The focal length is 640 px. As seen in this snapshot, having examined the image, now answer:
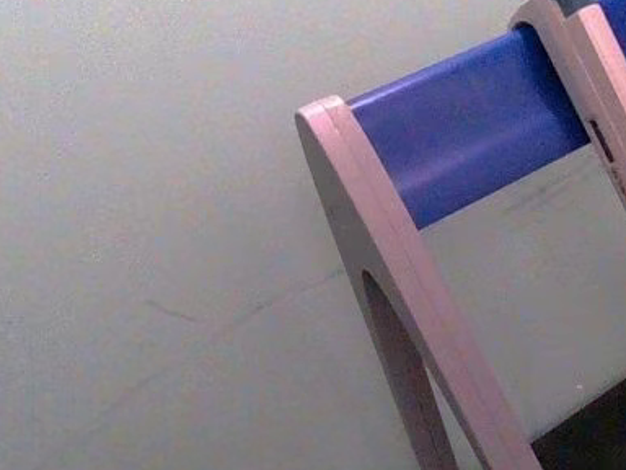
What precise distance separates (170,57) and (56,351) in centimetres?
18.4

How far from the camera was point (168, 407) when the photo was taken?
16.12 inches

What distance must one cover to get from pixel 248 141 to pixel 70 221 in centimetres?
11.2

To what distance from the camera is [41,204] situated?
15.04 inches

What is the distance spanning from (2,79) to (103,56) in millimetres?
53

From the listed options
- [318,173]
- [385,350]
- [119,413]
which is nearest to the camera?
[318,173]

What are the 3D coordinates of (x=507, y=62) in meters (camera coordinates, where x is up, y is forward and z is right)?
(0.080, 0.290, 0.090)

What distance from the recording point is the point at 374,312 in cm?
33.4

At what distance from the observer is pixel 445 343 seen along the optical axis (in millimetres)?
277

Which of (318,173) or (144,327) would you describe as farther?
(144,327)

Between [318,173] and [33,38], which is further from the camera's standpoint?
[33,38]

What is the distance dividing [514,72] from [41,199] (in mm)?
267

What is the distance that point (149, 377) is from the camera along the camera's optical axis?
0.405 metres

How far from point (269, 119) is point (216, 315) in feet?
0.415

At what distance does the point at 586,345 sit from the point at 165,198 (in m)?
0.320

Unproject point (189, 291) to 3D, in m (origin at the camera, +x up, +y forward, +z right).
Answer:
(-0.035, 0.406, -0.074)

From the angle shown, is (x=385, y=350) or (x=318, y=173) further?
(x=385, y=350)

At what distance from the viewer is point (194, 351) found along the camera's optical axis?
0.410m

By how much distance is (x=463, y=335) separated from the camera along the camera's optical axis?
0.913ft

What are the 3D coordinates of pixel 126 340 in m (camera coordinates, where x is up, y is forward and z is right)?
(-0.063, 0.400, -0.111)

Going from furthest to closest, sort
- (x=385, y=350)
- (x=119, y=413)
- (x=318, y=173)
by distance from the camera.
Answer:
(x=119, y=413) → (x=385, y=350) → (x=318, y=173)

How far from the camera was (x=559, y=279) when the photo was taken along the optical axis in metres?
0.457

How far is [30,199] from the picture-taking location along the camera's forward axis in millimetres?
380
